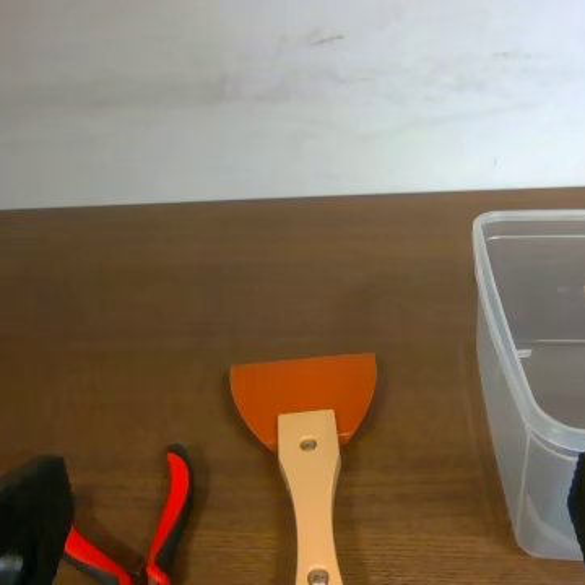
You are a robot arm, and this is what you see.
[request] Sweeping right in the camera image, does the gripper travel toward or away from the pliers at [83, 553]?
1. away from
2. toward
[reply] 1
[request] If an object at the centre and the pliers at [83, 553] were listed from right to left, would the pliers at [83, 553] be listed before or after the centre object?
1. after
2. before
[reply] 1
